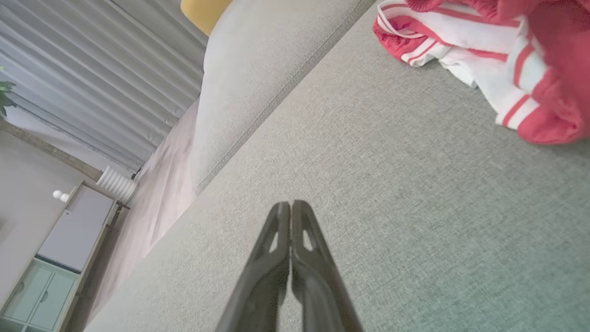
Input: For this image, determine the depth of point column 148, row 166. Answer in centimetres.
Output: About 355.6 centimetres.
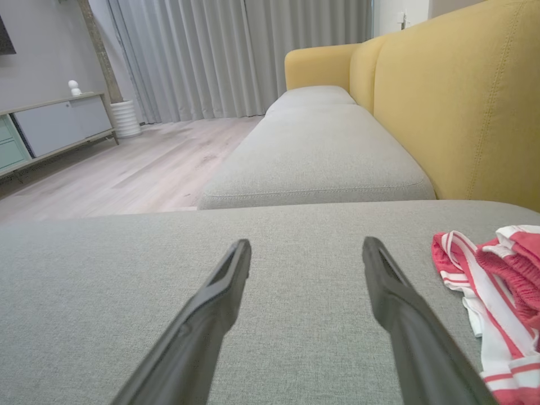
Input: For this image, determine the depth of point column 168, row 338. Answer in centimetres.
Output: About 6.6 centimetres.
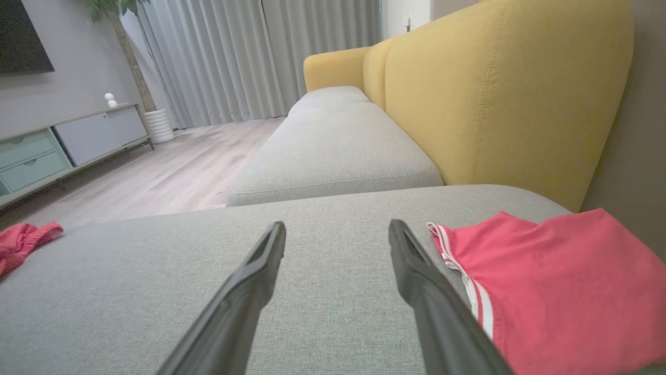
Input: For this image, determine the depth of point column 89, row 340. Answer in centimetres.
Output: About 23.9 centimetres.
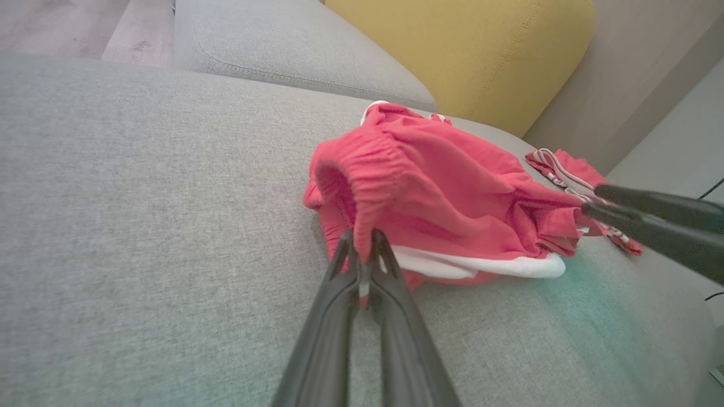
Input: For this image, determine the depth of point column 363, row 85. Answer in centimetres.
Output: About 55.7 centimetres.
